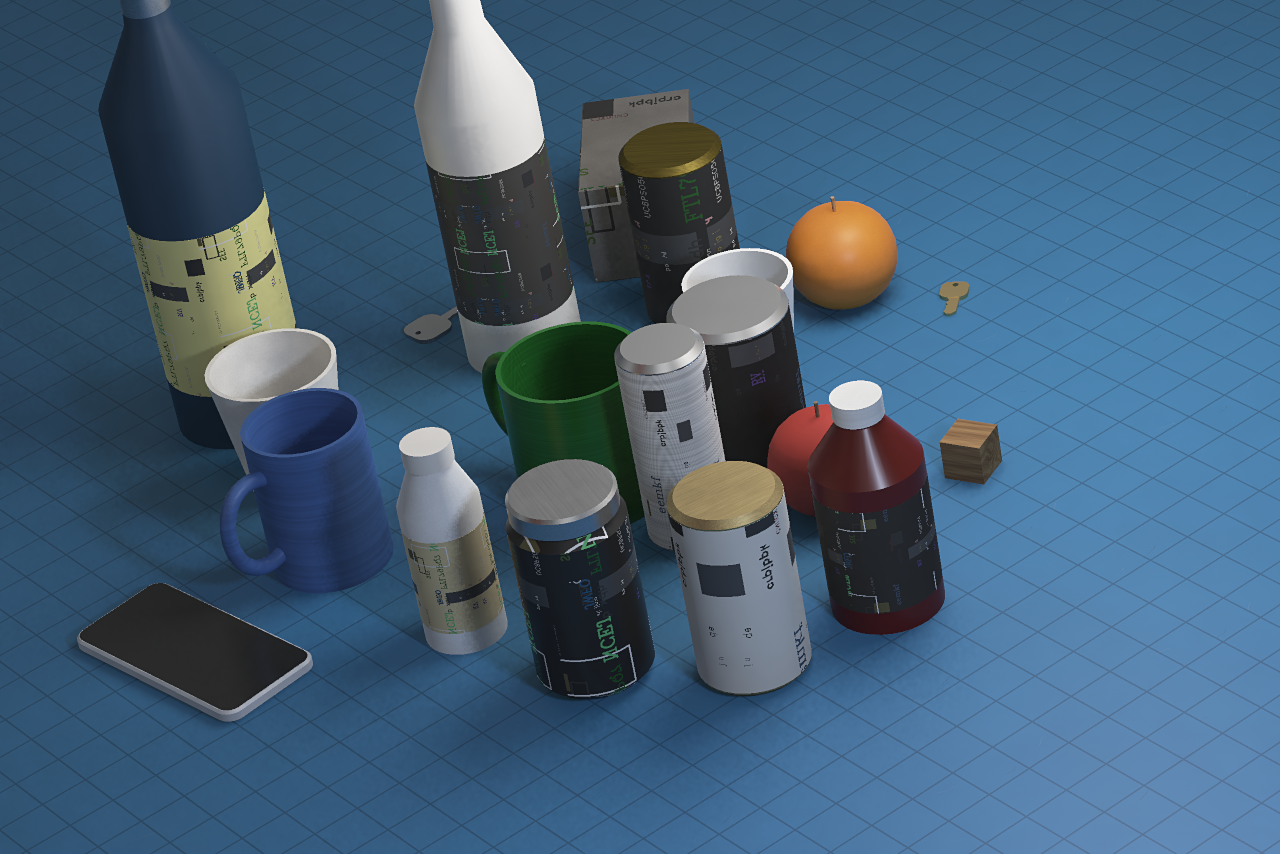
spatial distance the surface at (x=214, y=416) to the bottle at (x=874, y=517): 1.7 feet
the can at (x=675, y=206) → the block at (x=970, y=451) length: 0.9 feet
the surface at (x=214, y=416) depth (from camera): 9.4 feet
